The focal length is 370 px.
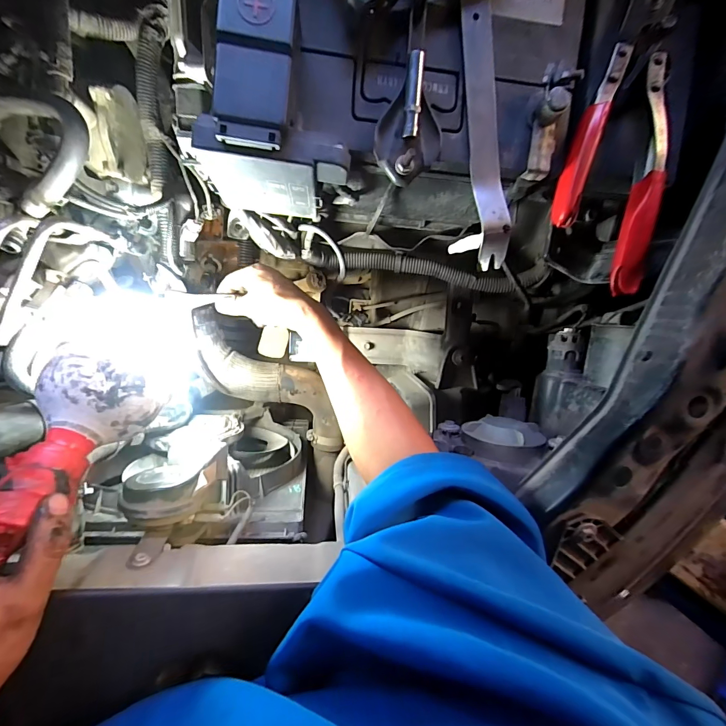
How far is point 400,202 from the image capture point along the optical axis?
38.4 cm

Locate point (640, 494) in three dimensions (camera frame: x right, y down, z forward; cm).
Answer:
(20.9, 9.9, 28.1)

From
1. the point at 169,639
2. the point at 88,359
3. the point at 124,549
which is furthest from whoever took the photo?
the point at 124,549

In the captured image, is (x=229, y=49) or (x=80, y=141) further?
(x=80, y=141)

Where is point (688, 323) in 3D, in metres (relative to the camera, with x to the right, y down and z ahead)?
(0.223, -0.027, 0.255)

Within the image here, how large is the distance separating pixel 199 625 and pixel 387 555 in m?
0.14

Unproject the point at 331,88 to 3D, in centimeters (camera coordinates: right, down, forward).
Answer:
(-2.3, -19.6, 26.5)

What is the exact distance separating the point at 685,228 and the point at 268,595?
397 millimetres

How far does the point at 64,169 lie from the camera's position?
0.32 meters

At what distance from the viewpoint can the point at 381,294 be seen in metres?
0.61

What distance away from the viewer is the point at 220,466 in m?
0.41

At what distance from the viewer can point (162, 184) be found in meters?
0.43

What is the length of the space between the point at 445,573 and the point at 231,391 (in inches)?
16.42

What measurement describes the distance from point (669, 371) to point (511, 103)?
8.82 inches

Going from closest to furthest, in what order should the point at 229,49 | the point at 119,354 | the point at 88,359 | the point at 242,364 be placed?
the point at 229,49 → the point at 88,359 → the point at 119,354 → the point at 242,364

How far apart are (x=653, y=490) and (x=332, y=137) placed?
0.35 m

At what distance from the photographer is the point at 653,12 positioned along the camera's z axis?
0.890 feet

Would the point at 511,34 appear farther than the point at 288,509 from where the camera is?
No

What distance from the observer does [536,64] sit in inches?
10.75

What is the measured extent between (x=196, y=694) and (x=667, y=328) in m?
0.39

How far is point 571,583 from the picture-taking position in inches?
12.13

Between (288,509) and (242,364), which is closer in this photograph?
(288,509)

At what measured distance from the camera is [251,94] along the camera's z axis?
0.725 ft
